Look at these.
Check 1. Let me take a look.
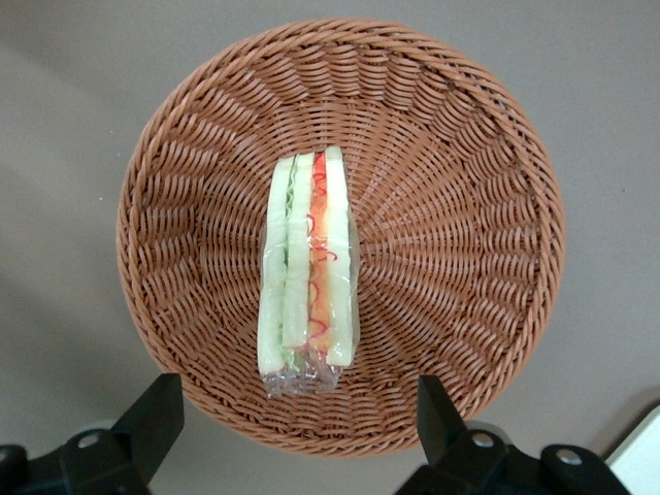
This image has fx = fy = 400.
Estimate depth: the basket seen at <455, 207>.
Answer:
0.290 m
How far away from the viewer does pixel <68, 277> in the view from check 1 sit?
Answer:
0.328 m
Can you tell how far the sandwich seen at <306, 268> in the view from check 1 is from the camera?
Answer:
0.217 m
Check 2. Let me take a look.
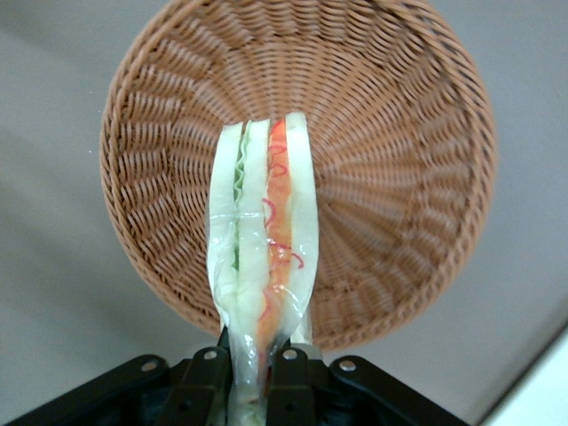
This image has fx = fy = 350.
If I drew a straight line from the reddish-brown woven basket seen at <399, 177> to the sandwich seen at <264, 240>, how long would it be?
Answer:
0.176 m
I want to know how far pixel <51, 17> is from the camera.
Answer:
0.293 m
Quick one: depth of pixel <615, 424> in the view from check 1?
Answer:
0.335 m
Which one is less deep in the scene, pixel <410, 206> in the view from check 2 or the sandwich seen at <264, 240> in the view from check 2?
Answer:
The sandwich seen at <264, 240> in the view from check 2
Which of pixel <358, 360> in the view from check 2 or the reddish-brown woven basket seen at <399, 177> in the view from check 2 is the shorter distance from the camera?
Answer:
Pixel <358, 360> in the view from check 2
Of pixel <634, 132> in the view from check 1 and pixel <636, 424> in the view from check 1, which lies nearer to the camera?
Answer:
Pixel <634, 132> in the view from check 1
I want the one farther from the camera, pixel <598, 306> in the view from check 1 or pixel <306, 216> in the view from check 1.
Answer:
Pixel <598, 306> in the view from check 1
